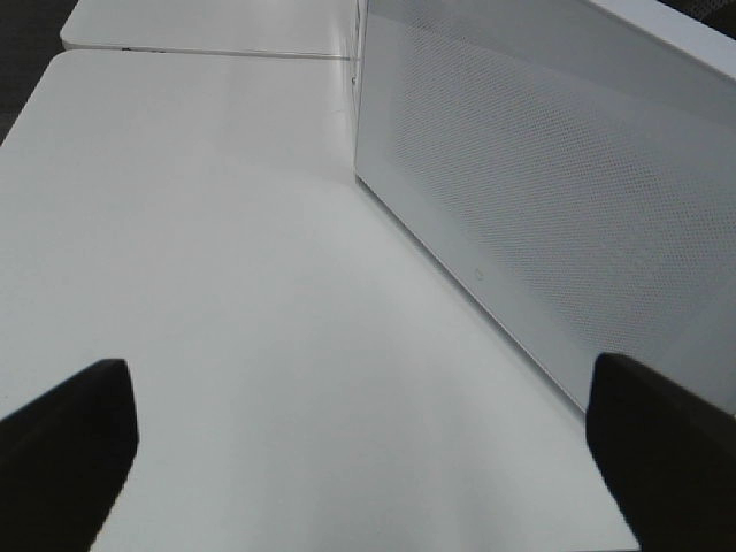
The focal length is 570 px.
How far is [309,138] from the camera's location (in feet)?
1.910

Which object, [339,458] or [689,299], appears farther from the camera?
[339,458]

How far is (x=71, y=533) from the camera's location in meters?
0.096

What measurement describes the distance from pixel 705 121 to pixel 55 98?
609 mm

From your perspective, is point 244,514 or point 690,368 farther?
point 244,514

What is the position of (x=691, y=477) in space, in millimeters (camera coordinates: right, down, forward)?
(51, 35, 89)

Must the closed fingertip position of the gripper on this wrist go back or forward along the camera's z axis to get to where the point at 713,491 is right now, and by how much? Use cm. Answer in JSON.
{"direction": "back", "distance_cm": 3.7}

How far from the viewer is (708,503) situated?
0.278ft

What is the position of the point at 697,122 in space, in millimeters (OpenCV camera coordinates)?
(142, -55, 246)

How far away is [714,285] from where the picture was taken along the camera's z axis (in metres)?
0.267

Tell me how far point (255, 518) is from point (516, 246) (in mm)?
233

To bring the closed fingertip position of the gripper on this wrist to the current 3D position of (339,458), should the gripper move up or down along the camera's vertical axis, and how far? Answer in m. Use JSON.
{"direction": "down", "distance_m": 0.099}

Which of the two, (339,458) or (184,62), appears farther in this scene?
(184,62)

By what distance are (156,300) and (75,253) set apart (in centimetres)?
8.9

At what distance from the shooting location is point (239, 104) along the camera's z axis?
618 millimetres

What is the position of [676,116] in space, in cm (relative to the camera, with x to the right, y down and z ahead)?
(13.7, -5.9, 25.3)

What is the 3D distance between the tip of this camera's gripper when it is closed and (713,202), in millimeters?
209

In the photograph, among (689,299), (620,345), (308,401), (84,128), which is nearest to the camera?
(689,299)

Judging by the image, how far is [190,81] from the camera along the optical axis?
0.644 metres

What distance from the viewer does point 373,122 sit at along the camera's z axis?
478mm

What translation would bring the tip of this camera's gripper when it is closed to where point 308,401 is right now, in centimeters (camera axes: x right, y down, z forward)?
(-3.8, 7.0, 26.3)

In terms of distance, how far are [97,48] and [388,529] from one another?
0.630 metres

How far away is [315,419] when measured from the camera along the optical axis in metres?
0.376

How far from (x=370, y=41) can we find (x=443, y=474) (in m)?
0.314

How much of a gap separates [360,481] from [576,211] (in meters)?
0.206

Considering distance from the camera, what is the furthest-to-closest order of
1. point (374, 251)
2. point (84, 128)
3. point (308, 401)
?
point (84, 128) > point (374, 251) > point (308, 401)

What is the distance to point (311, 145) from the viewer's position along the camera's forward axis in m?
0.574
